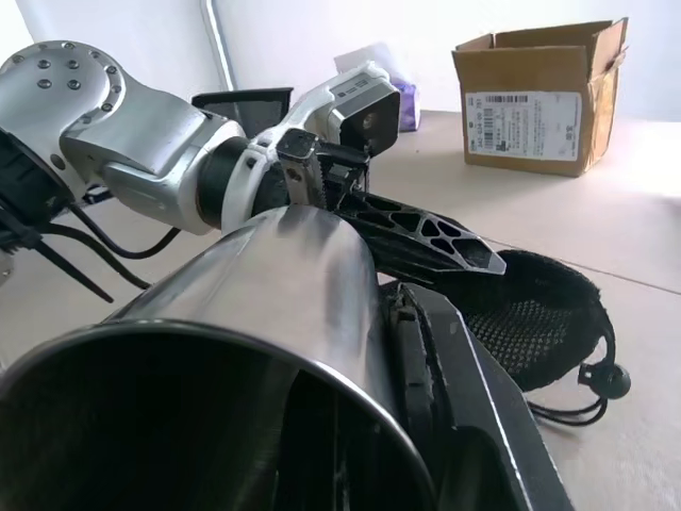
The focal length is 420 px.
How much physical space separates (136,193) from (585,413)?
0.772 feet

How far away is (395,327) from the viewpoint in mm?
72

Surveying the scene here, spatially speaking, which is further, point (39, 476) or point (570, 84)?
point (570, 84)

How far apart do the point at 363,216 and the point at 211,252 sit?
0.09 meters

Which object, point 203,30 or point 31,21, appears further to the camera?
point 203,30

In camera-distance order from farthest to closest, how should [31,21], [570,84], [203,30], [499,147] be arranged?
[203,30] > [31,21] > [499,147] > [570,84]

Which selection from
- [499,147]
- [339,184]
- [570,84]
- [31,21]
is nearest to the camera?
[339,184]

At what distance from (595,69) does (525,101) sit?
0.209 ft

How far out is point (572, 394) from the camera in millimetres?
210

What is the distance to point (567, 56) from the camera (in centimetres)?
37.1

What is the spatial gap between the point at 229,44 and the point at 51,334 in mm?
954

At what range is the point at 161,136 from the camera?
18.0cm

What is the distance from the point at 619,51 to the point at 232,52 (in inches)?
36.30

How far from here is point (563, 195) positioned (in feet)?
1.33

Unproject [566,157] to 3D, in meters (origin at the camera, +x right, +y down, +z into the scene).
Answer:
(0.234, -0.098, 0.422)

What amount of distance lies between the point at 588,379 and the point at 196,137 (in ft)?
0.69

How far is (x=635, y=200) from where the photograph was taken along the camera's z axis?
37.3cm

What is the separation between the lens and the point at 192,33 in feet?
3.18

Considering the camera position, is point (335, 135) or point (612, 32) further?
point (612, 32)

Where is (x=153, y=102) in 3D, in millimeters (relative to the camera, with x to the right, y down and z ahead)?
(-82, -68, 187)

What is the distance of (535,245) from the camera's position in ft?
1.10

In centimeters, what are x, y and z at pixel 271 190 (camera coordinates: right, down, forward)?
(-2.6, -2.6, 17.0)

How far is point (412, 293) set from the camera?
0.08m
